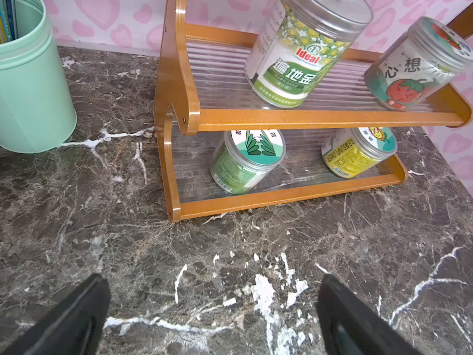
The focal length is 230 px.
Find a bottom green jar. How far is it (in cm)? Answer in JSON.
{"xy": [249, 151], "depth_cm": 28.4}
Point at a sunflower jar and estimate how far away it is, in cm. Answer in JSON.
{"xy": [321, 14], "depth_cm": 18.2}
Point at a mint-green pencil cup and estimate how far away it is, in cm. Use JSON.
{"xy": [9, 82], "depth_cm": 21.7}
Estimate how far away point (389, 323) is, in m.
0.340
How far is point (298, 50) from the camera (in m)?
0.206
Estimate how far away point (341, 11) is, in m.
0.184
